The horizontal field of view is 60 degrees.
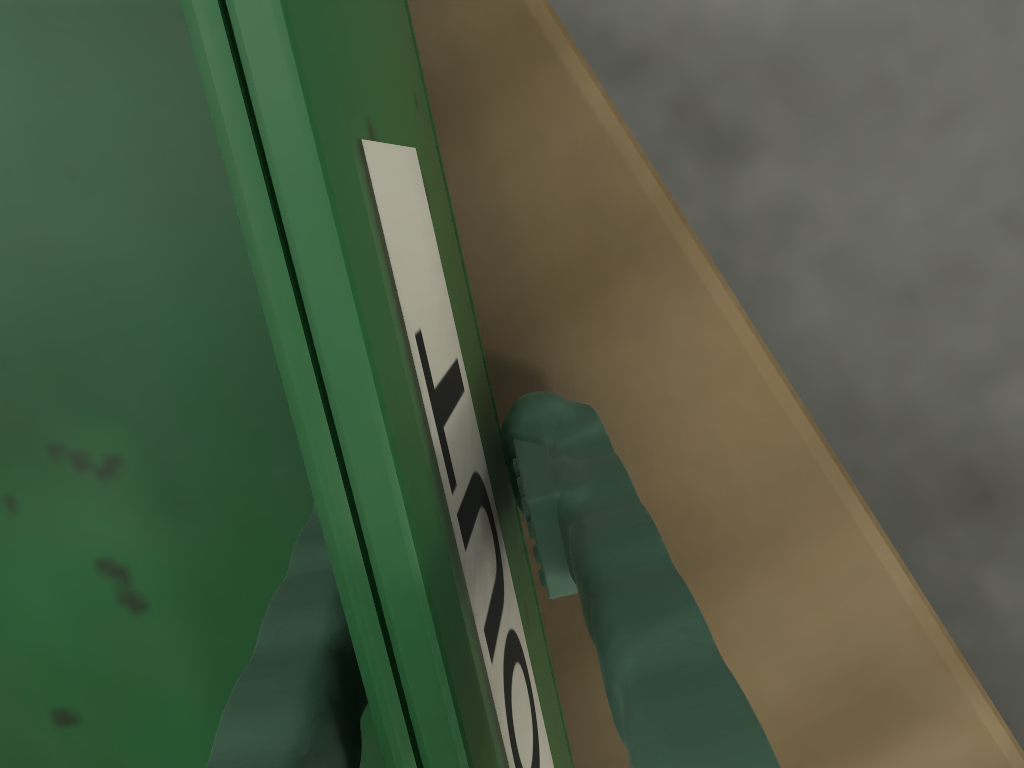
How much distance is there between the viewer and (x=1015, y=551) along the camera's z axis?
105.2cm

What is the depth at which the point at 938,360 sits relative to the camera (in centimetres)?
101.0

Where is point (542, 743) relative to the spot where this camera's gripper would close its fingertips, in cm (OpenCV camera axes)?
(1.4, 4.6, -1.4)

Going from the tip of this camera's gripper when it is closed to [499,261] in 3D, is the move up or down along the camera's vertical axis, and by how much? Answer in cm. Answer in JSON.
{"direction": "up", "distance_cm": 4.2}

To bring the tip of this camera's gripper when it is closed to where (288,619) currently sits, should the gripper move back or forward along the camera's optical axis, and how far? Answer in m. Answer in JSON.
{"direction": "back", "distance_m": 0.054}

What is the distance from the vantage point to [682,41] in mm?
956

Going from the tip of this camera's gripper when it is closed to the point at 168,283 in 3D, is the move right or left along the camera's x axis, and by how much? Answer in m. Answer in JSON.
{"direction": "left", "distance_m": 0.060}

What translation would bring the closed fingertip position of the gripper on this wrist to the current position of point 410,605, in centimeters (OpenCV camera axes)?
(-0.1, 0.3, -8.8)

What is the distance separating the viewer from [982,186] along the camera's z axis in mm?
964

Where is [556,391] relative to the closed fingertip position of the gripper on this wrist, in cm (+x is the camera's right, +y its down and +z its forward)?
(1.7, -1.6, 0.9)

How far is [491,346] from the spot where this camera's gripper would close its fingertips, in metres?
0.027

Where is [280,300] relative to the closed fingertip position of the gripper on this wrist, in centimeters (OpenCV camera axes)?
(-1.2, -2.5, -9.4)

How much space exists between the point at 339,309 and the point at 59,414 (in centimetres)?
13.5

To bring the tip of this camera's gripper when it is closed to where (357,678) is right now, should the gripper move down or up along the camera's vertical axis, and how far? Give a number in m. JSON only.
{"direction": "down", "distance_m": 0.021}

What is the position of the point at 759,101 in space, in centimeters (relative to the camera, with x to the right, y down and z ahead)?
(26.7, -30.4, 96.4)

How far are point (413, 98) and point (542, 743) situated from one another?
0.114 m

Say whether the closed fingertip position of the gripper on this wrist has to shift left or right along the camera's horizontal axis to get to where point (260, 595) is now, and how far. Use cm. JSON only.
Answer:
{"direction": "left", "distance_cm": 4.6}

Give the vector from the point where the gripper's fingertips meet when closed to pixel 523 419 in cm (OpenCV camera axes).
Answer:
(1.0, -1.1, -1.1)

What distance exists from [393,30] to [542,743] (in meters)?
0.124

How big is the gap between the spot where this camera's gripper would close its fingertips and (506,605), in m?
0.032
